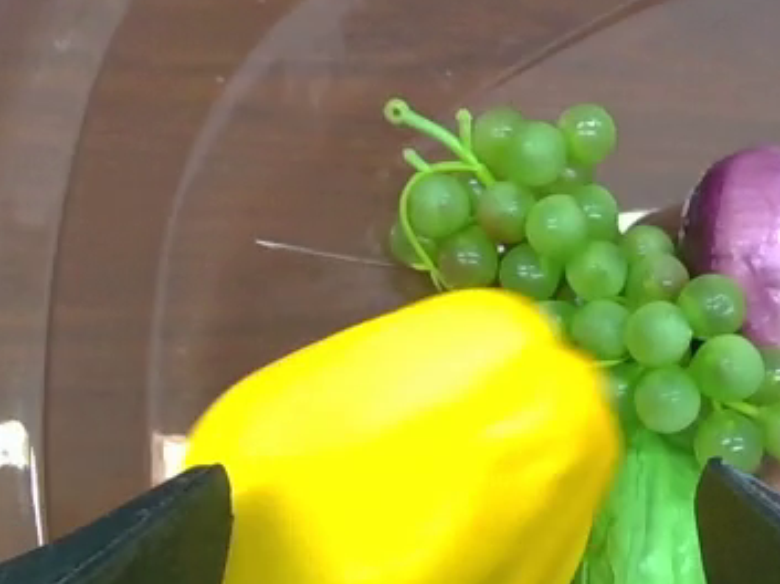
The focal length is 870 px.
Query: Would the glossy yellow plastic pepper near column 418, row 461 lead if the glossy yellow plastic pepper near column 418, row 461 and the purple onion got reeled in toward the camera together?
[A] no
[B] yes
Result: [B]
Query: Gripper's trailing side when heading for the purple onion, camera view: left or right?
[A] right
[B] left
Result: [B]
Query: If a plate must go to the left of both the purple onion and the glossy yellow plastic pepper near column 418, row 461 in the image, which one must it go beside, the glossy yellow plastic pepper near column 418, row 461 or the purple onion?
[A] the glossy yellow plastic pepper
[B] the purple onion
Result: [A]
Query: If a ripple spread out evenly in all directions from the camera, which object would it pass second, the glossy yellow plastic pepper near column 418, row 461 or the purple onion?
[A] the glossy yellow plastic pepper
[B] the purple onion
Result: [B]
